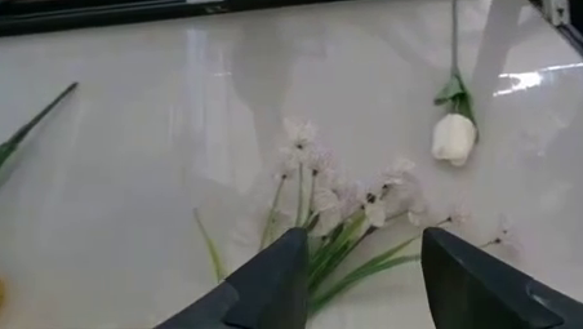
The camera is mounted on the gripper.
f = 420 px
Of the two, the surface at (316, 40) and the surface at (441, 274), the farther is the surface at (316, 40).
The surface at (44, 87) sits 48.6 cm from the camera.
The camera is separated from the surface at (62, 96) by 46.9 cm.
